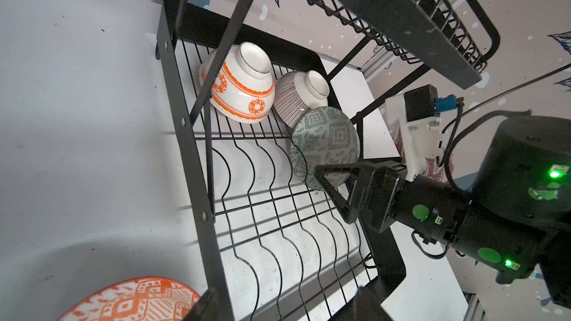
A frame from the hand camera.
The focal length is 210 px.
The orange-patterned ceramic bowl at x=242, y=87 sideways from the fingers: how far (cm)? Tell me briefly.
Approximately 5.0 centimetres to the left.
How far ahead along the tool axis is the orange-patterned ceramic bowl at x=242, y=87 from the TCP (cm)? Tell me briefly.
Around 23.0 centimetres to go.
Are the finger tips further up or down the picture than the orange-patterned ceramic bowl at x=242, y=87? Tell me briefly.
In the picture, the finger tips appear further down.
